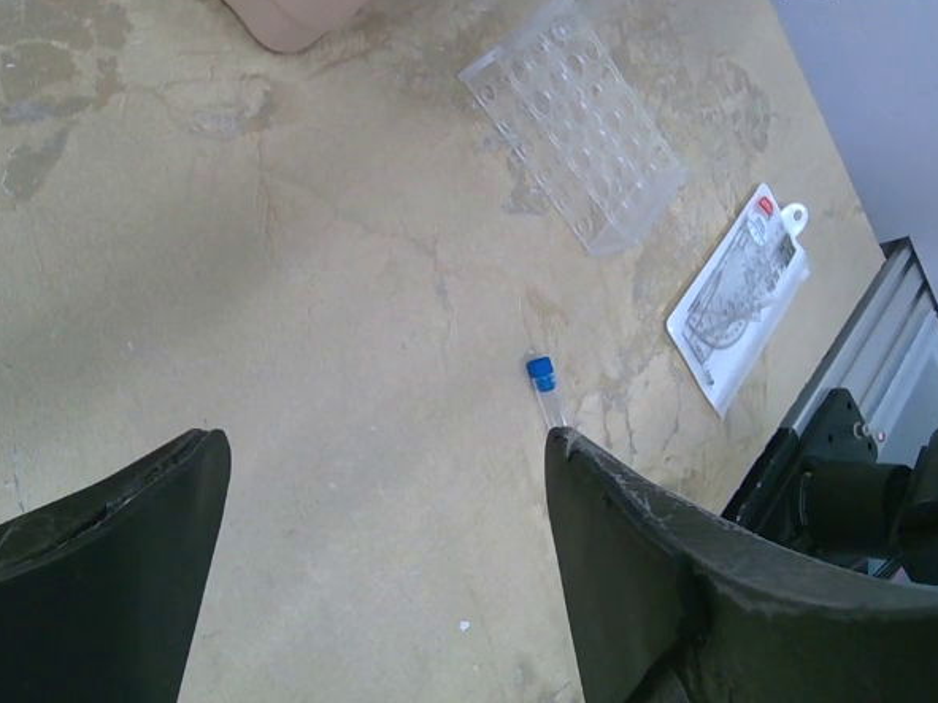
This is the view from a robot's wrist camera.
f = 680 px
Operator: what's the forward distance to the loose blue-capped tube at pixel [543, 386] from the fingertips along the gripper's pointing direction
Round it.
Robot: roughly 14 centimeters
Operator: Which way should the end effector shift to line up with the loose blue-capped tube at pixel [543, 386], left or right?
Robot: right
